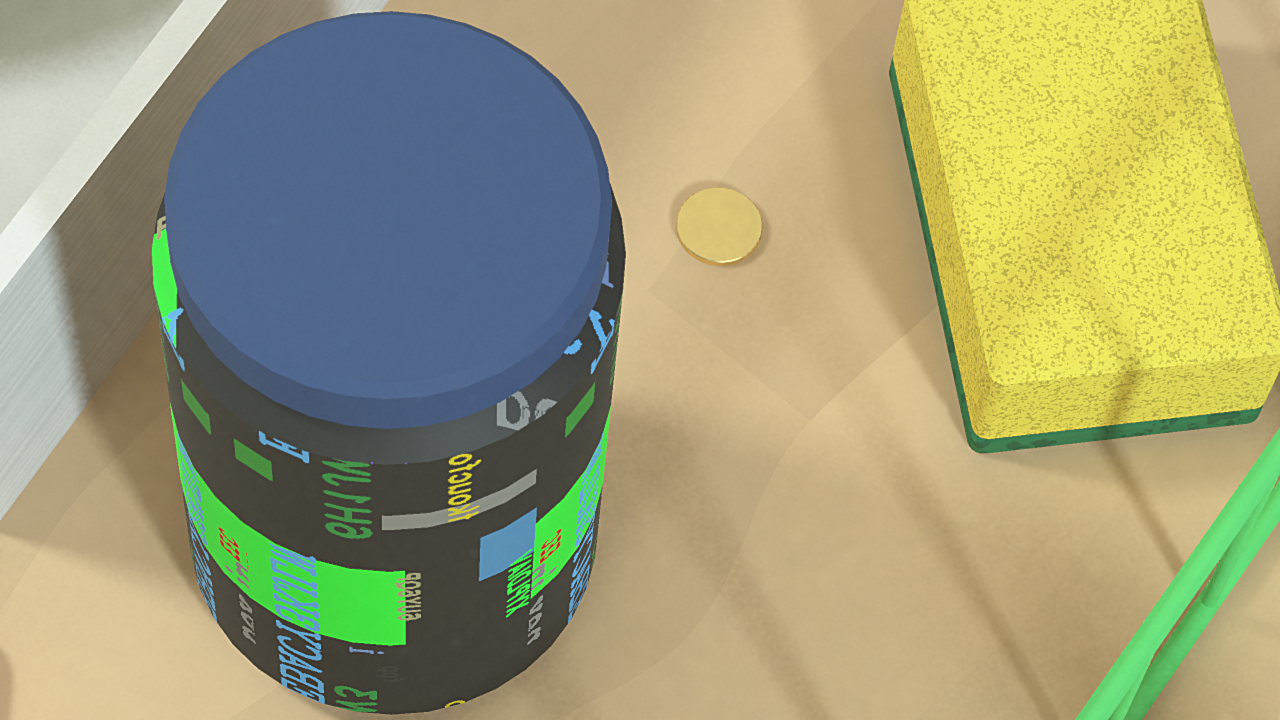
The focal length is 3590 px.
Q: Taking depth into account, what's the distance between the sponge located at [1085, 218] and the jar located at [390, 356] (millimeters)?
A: 194
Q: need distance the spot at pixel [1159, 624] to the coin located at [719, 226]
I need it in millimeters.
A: 164
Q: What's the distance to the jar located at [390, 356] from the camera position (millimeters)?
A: 589
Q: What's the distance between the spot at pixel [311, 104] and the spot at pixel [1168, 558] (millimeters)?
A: 222
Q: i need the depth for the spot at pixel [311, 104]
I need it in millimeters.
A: 611
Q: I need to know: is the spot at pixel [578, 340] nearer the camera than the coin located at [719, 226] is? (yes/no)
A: Yes.
